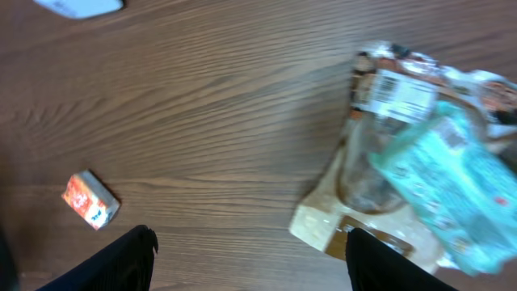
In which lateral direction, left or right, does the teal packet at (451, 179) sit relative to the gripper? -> right
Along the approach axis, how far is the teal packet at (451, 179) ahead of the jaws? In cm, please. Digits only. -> 10.7
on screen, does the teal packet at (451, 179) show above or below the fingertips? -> above
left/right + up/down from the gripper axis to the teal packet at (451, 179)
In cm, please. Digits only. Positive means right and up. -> 15.5, -4.0
